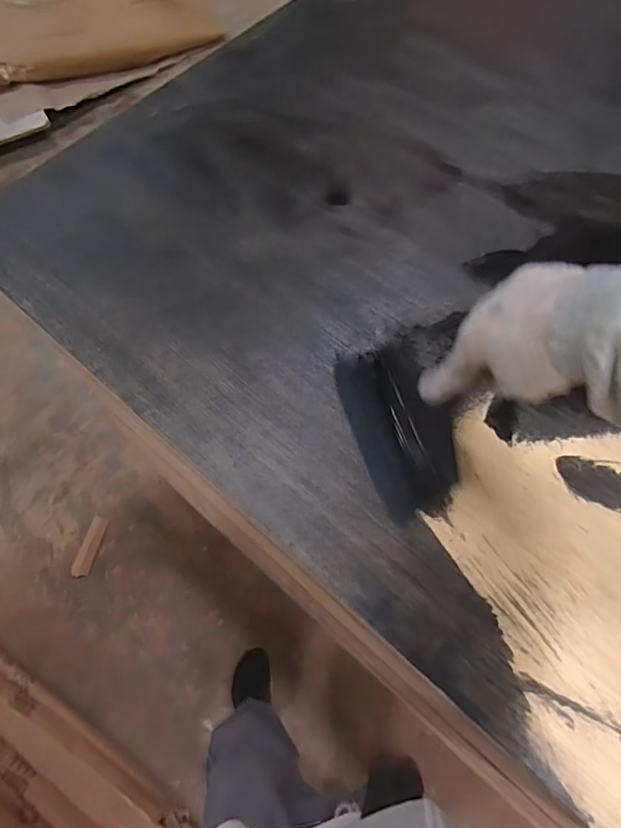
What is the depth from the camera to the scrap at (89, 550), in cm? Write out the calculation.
Edge pixels: (103, 517), (77, 578)
Physical size across the line of sight ≈ 19.5 cm
Size in the image = √((103 - 77)² + (578 - 517)²) = 66 px
Focal length ≈ 480 px
Depth = focal length · physical size / size in the image = 480 · 19.5 / 66 = 141.8 cm
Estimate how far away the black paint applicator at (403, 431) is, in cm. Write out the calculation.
Edge pixels: (377, 347), (437, 510)
Physical size across the line of sight ≈ 17.6 cm
Size in the image = √((437 - 377)² + (510 - 347)²) = 174 px
Depth = focal length · physical size / size in the image = 480 · 17.6 / 174 = 48.6 cm
